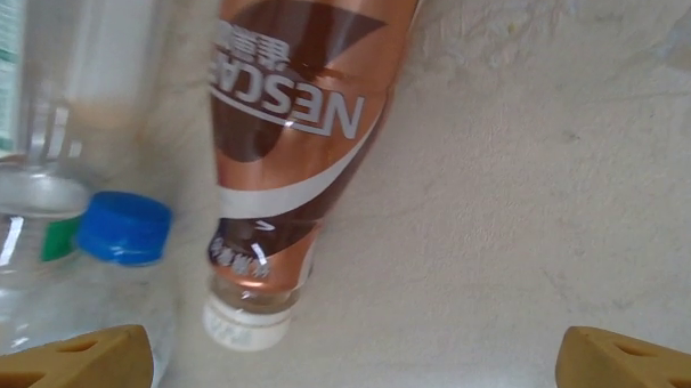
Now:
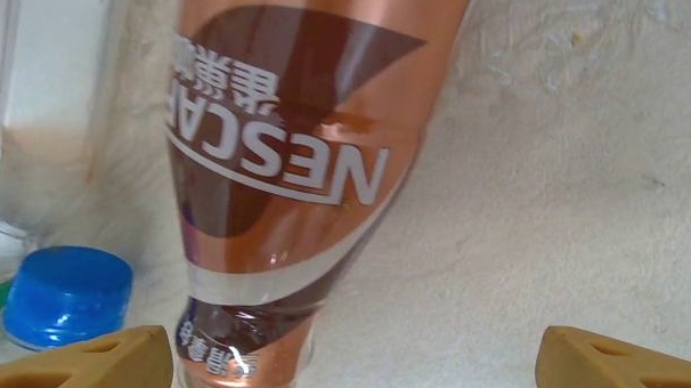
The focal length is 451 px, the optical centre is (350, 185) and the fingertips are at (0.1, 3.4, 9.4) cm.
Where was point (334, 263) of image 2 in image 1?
[328, 184]
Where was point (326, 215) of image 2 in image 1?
[321, 143]
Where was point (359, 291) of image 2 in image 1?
[349, 228]
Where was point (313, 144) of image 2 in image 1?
[311, 90]
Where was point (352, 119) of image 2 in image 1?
[338, 74]
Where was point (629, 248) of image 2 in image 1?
[555, 188]
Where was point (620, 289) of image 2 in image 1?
[549, 220]
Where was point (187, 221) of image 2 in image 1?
[221, 153]
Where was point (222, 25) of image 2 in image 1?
[254, 11]
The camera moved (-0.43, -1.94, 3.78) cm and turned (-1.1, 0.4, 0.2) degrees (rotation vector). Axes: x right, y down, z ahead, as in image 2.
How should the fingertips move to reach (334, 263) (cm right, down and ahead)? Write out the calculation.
Match in image 1: (328, 184)
Lens distortion: small
Without the rotation = (328, 184) rotated by (1.1, -0.4, -0.2) degrees = (325, 175)
Parallax in y = 175 - 263 = -88 px
Pixels from centre = 175 - 185 = -10 px
Depth = (focal length * move down - pixels from centre * move ahead) / parallax = (451 * (-1.94) - (-10) * 3.78) / (-88) = (-874.94 - (-37.8)) / (-88) = -837.14 / (-88) = 9.5 cm
Right of the camera = (x - centre x) * depth / focal length = (334 - 350) * 9.5 / 451 = -0.3 cm
Down from the camera = (y - centre y) * depth / focal length = (263 - 185) * 9.5 / 451 = 1.6 cm
Offset = (right, down, depth) - fingertips = (-0.3, 1.6, 9.5) - (0.1, 3.4, 9.4) = (-0.4, -1.8, 0.1) cm
Between the fingers? maybe
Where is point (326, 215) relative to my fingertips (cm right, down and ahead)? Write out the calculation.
Match in image 1: (321, 143)
Lens distortion: small
Without the rotation = (321, 143) rotated by (1.1, -0.4, -0.2) degrees = (318, 134)
Parallax in y = 134 - 215 = -81 px
Pixels from centre = 134 - 185 = -51 px
Depth = (focal length * move down - pixels from centre * move ahead) / parallax = (451 * (-1.94) - (-51) * 3.78) / (-81) = (-874.94 - (-192.78)) / (-81) = -682.16 / (-81) = 8.4 cm
Right of the camera = (x - centre x) * depth / focal length = (326 - 350) * 8.4 / 451 = -0.4 cm
Down from the camera = (y - centre y) * depth / focal length = (215 - 185) * 8.4 / 451 = 0.6 cm
Offset = (right, down, depth) - fingertips = (-0.4, 0.6, 8.4) - (0.1, 3.4, 9.4) = (-0.5, -2.8, -1.0) cm
Between the fingers? no
